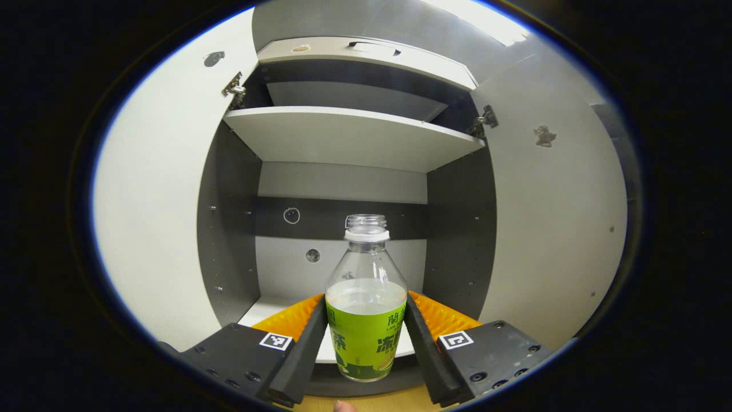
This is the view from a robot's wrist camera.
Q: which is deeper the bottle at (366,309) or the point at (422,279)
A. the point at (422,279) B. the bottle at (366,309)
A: A
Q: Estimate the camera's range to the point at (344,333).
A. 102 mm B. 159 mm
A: A
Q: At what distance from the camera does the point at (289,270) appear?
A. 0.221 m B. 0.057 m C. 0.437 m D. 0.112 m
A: C
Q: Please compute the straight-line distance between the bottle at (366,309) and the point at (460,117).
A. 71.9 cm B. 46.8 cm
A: B
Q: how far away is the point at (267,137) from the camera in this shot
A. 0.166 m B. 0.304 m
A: B
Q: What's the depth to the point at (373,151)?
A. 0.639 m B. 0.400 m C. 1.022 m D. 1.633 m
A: B
